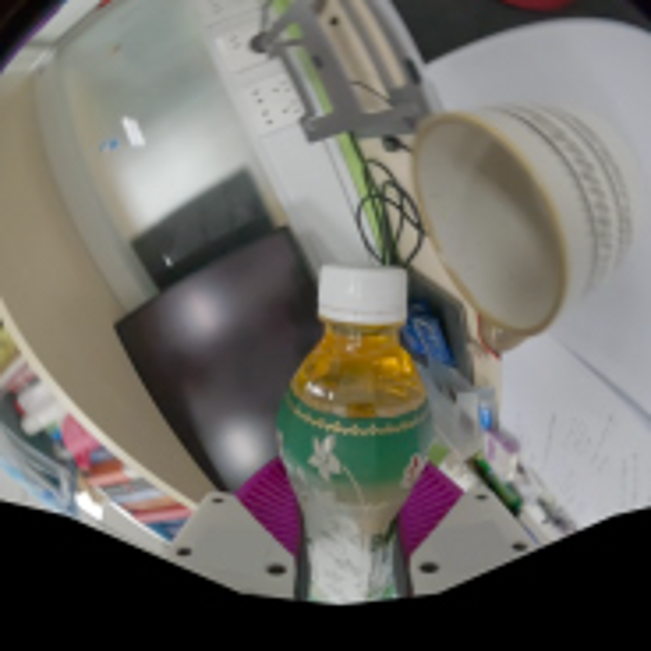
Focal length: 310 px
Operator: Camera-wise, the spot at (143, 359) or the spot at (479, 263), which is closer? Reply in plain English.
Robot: The spot at (479, 263) is closer to the camera.
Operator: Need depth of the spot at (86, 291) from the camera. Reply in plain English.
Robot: The spot at (86, 291) sits about 36.5 centimetres away.
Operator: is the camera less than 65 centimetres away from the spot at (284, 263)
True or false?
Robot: true
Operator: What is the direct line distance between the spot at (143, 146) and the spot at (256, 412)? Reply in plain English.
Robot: My estimate is 45.9 centimetres.
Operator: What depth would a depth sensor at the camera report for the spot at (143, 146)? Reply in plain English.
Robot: 35.4 centimetres from the camera.
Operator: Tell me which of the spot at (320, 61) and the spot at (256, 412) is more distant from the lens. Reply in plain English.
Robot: I think the spot at (256, 412).
